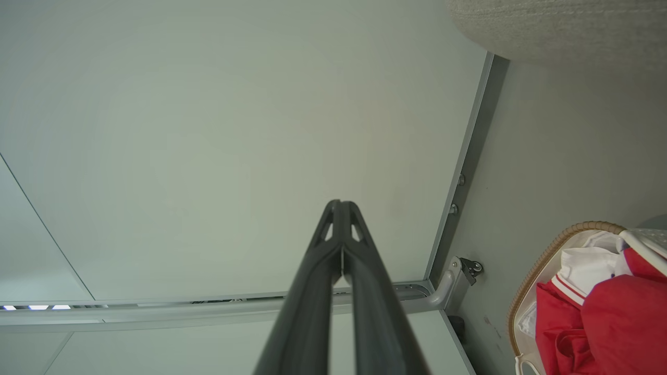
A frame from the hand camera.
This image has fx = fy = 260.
Give me the depth of pixel 439,157. [mm] Leave out the unit.
706
Ranking pixel 535,145 and pixel 62,319 by distance from the camera, which comes out farther?
pixel 62,319
How far apart, point to point, are pixel 172,304 and pixel 188,299, in mm? Leave out the unit.
50
how far apart pixel 62,319 and pixel 500,333
[mm] Leave out the unit.
1287
If I'm looking through this camera, how far away is pixel 500,333, in mm? Leave out the unit.
668
Kindly provide the distance between pixel 439,157 and pixel 604,204. [mm] Leave out the unit.
354
How much distance separates the camera from pixel 188,299, in mm? Leave out the unit.
874
